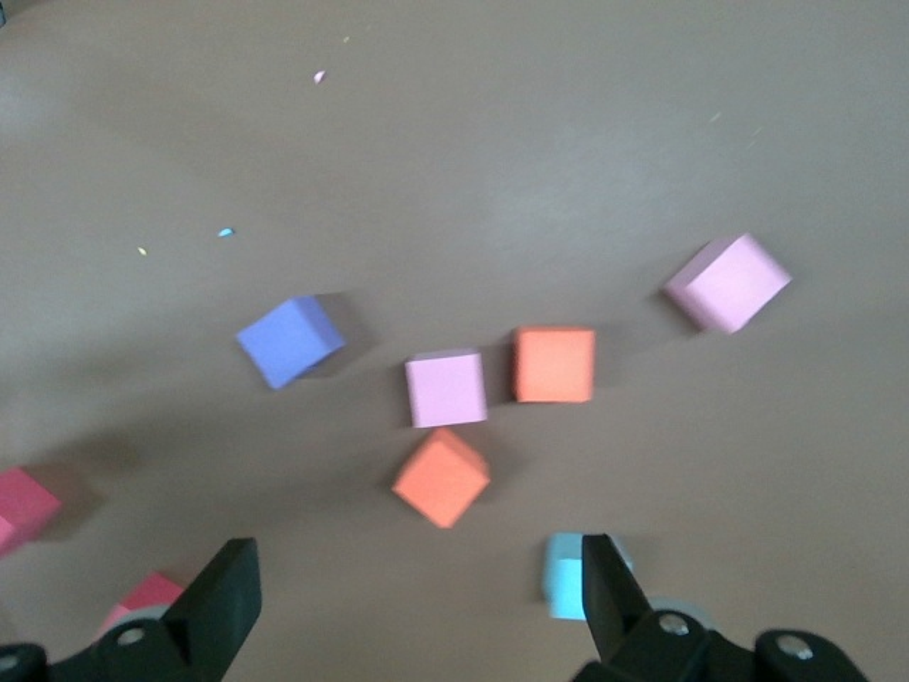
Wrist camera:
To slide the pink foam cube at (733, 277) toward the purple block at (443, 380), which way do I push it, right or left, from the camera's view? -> left
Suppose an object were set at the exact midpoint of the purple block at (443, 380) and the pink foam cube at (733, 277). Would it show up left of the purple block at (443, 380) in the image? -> no
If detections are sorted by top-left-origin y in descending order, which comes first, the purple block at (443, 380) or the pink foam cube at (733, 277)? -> the purple block
